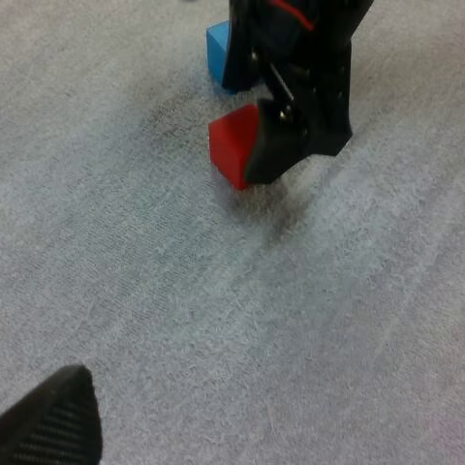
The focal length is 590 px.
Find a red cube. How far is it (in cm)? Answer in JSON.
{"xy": [234, 145], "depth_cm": 39.6}
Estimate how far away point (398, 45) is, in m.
0.517
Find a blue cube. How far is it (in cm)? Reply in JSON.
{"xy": [216, 49], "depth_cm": 46.8}
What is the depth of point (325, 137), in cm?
34.1
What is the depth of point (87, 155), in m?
0.448
